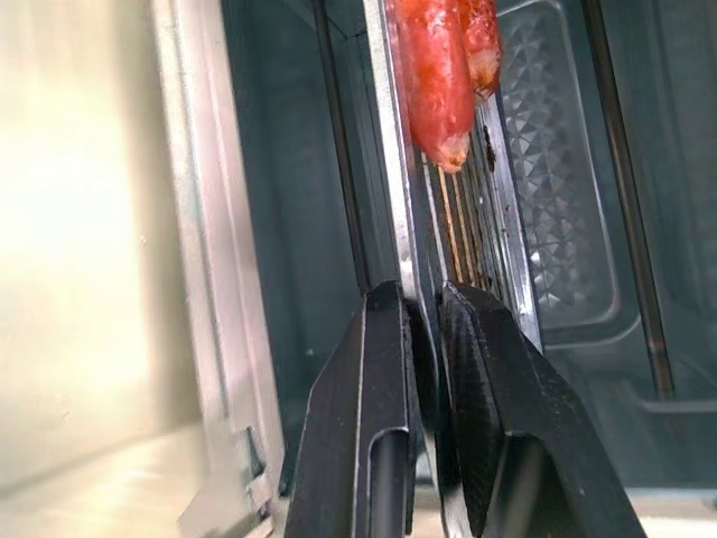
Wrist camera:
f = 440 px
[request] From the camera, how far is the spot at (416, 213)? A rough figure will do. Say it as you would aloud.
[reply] nine centimetres
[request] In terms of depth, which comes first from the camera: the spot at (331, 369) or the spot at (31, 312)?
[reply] the spot at (331, 369)
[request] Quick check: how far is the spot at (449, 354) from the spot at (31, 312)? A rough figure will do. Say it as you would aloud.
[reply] twelve centimetres
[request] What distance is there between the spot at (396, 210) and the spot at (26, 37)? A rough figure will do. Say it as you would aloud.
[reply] fourteen centimetres
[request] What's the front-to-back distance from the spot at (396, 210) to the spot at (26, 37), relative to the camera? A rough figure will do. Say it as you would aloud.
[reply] five centimetres
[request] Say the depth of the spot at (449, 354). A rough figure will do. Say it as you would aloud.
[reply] eight centimetres
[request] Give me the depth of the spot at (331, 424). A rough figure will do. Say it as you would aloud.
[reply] six centimetres
